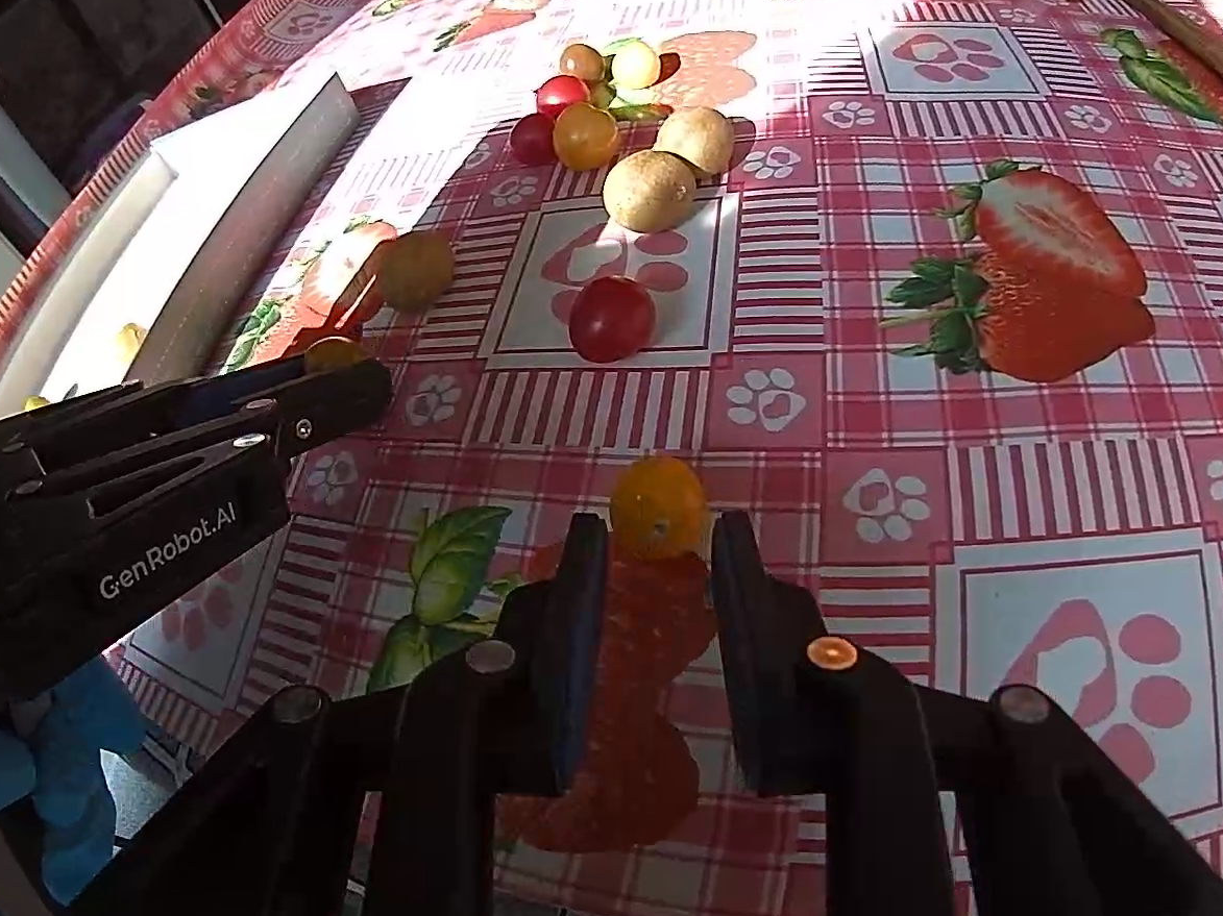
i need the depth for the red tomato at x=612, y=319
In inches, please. 6.4
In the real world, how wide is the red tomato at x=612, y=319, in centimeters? 2.4
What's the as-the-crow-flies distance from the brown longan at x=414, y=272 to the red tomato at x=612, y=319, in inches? 3.0
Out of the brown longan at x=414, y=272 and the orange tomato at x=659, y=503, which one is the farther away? brown longan
